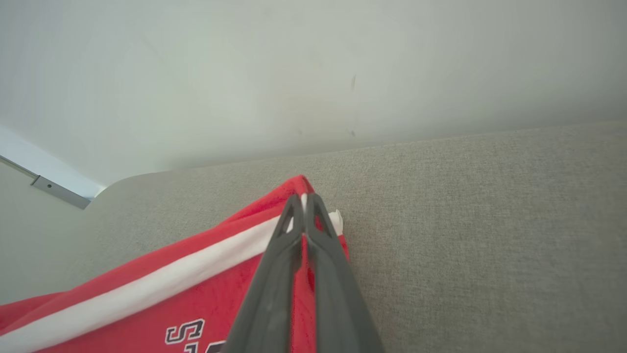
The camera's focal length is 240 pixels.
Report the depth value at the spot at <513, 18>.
230 millimeters.
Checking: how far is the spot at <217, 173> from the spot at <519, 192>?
320 millimeters.
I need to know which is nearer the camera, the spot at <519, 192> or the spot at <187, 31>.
The spot at <519, 192>.
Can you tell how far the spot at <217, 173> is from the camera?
330 millimeters.
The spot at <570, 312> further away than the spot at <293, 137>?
No.
